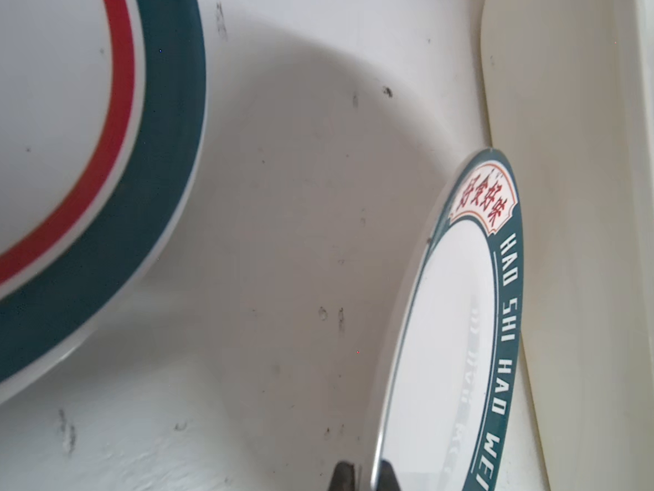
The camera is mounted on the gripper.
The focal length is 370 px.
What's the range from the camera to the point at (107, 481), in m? ~0.11 m
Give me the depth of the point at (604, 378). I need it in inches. ~8 in
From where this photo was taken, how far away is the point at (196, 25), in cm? ~12 cm
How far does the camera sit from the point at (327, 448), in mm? ~157 mm
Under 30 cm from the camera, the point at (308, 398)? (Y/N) Y
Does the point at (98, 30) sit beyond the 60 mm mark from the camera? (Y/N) Y
